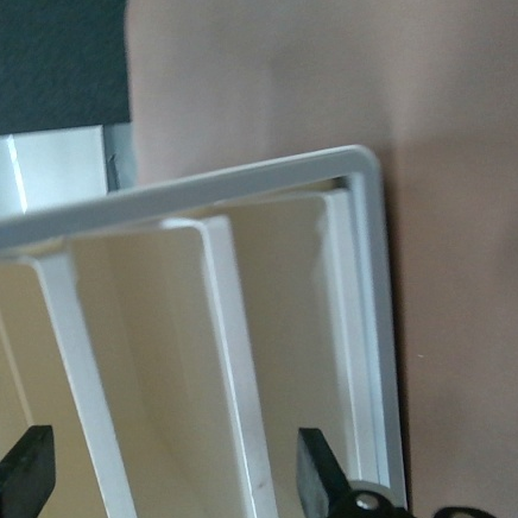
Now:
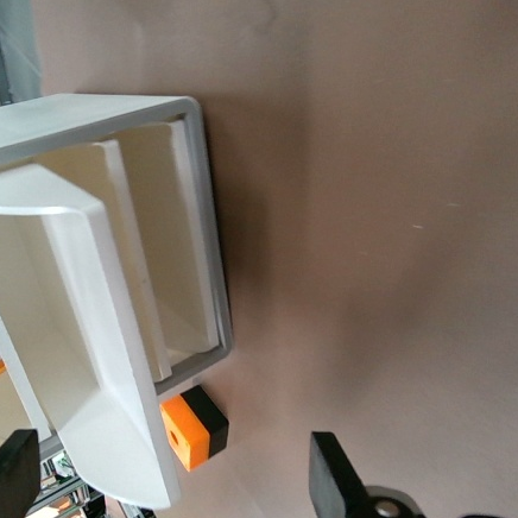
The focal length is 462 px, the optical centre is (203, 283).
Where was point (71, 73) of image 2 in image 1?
[169, 161]
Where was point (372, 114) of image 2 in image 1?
out of view
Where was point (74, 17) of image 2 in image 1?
[176, 91]
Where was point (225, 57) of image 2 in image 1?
[444, 61]
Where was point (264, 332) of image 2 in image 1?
out of view
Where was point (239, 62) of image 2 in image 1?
[486, 57]
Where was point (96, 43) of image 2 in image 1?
[202, 114]
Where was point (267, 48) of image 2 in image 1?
out of view
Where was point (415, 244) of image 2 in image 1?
out of view
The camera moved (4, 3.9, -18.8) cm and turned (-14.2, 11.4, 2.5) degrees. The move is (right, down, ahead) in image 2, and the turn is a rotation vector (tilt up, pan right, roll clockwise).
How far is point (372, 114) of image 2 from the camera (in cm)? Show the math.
In image 1: out of view, so can't triangulate
Depth by eye ≈ 26.7 cm
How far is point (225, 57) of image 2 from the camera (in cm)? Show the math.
In image 1: (444, 61)
Lens distortion: small
Corrected for the turn = (444, 61) rotated by (14.2, -11.4, -2.5) degrees = (353, -85)
Shift in y = -85 - 57 = -142 px
Pixels from centre = -85 - 283 = -368 px
Depth = (focal length * move down - pixels from centre * move ahead) / shift = (462 * 3.9 - (-368) * (-18.8)) / (-142) = (1801.8 - 6918.4) / (-142) = -5116.6 / (-142) = 36.0 cm
